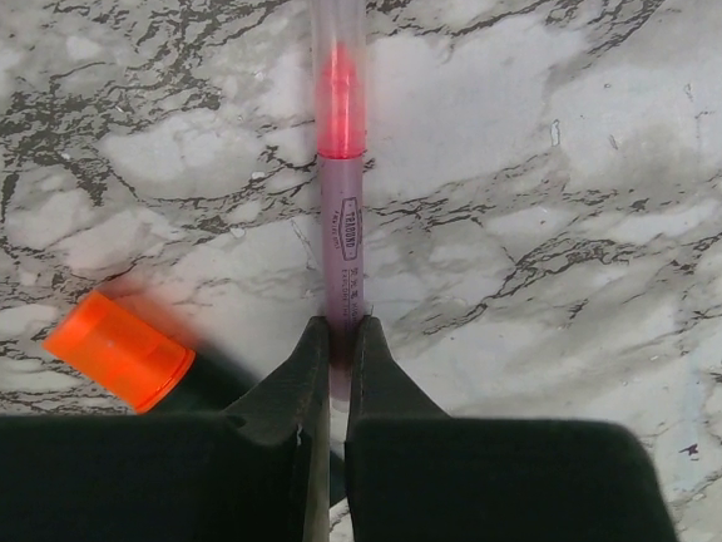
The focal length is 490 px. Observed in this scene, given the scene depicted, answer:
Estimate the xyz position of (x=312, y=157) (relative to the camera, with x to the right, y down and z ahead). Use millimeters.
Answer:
(-13, -30, 130)

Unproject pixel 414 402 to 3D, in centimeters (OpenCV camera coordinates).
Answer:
(0.9, 2.3, 8.7)

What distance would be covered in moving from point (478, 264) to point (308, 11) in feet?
0.266

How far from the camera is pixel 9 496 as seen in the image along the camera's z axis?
3.7 cm

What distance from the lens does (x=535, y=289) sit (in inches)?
5.87

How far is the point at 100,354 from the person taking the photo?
0.449 feet

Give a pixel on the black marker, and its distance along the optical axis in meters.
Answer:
(211, 385), 0.148 meters

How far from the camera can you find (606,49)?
0.119 metres

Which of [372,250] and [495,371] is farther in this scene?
[495,371]

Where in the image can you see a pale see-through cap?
(339, 59)

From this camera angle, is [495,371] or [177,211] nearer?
[177,211]

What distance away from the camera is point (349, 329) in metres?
0.142

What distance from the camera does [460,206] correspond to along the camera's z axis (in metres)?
0.137

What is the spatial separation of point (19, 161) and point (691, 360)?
21.3cm

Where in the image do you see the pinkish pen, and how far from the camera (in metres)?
(340, 227), 0.129 metres

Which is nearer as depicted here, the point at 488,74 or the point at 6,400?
the point at 488,74

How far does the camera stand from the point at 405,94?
0.123m

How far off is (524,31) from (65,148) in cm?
12.0

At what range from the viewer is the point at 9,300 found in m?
0.147

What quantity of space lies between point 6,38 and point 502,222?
0.132 m

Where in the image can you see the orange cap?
[123,350]
